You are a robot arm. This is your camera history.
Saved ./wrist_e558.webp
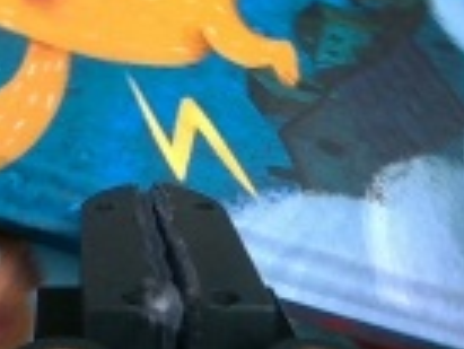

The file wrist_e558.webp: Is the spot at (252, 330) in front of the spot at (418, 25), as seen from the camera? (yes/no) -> yes
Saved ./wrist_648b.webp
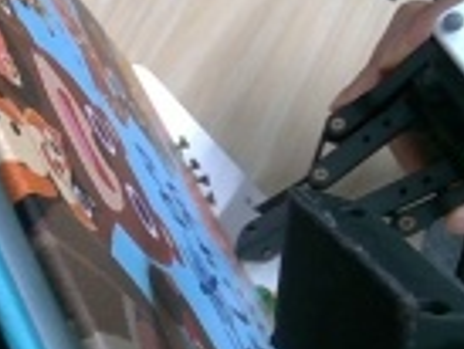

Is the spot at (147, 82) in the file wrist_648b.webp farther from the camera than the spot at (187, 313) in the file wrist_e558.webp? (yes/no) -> yes
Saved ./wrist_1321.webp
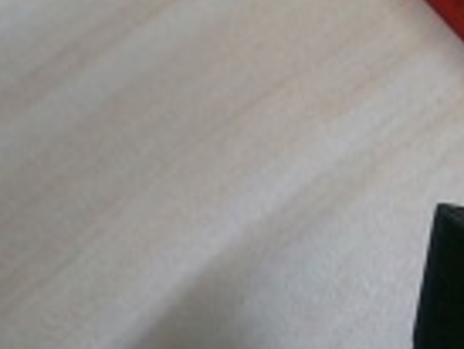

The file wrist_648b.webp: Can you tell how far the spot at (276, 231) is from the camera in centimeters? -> 31.7
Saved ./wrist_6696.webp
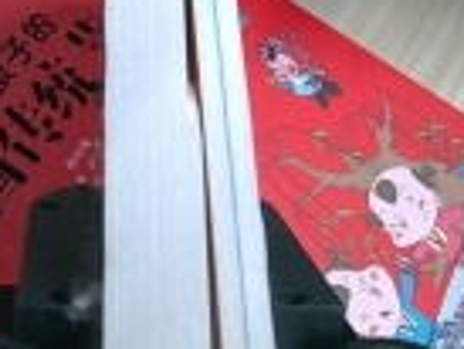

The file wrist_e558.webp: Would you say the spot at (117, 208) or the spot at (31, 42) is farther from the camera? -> spot at (31, 42)
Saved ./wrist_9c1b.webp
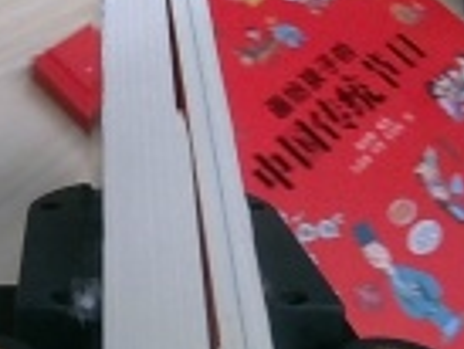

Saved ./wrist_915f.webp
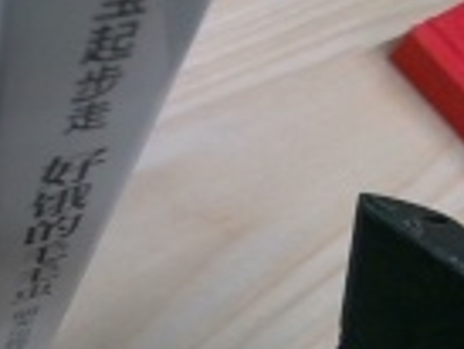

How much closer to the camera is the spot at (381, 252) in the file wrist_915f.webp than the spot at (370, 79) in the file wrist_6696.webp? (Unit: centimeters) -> 16.3
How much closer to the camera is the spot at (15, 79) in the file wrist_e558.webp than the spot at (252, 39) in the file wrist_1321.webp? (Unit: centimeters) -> 3.8
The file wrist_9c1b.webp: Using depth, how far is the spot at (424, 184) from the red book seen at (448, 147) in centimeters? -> 2.4
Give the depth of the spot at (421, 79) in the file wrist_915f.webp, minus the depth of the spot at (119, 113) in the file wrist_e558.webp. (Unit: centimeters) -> 7.7
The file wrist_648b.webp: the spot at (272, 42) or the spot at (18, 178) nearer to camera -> spot at (18, 178)
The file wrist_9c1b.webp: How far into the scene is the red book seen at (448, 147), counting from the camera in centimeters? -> 31.8
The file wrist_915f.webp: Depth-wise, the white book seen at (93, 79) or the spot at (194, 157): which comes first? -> white book seen at (93, 79)
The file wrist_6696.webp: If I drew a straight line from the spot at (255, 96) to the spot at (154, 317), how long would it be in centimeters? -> 17.0
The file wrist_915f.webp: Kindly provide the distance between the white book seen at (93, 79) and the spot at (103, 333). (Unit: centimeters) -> 8.7
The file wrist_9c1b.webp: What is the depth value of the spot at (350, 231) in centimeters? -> 28.1
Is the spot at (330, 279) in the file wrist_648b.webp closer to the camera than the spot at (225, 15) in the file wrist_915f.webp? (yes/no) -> yes
